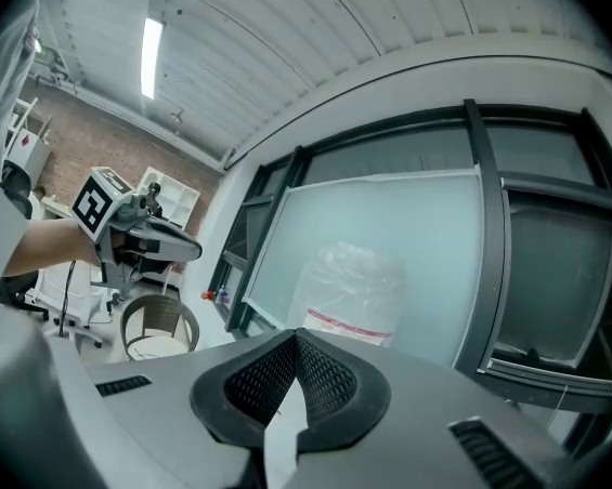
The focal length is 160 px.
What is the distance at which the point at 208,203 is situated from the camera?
275.7 centimetres

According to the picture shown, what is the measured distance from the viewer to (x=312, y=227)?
1275 mm

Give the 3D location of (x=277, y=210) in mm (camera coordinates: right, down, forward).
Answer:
(-288, -351, 1648)

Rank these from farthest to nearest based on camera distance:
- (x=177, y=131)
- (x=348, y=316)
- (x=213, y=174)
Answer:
1. (x=213, y=174)
2. (x=177, y=131)
3. (x=348, y=316)

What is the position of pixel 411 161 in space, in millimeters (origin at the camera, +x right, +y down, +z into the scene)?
(734, -581, 968)

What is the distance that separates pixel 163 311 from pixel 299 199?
1479mm

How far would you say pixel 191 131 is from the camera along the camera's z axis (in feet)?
7.008

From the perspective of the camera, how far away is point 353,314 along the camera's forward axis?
274 mm

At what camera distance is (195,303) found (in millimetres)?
1855

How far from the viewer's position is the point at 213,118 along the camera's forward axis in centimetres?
182.9

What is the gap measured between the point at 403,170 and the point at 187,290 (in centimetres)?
292.6

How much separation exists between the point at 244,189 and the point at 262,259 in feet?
4.154

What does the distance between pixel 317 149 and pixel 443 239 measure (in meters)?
1.501

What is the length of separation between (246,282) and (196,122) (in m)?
2.577

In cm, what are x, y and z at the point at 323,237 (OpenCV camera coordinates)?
(12.4, -5.0, 116.9)

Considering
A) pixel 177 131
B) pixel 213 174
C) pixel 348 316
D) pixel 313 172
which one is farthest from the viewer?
pixel 213 174

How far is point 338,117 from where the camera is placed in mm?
1226

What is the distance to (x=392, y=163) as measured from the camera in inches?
41.81

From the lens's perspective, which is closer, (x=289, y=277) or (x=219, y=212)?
(x=289, y=277)

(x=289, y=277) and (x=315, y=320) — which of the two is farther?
(x=289, y=277)

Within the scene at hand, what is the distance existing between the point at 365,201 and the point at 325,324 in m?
0.931

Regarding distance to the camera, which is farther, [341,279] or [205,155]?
[205,155]

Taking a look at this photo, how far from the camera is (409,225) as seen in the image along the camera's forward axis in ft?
2.606
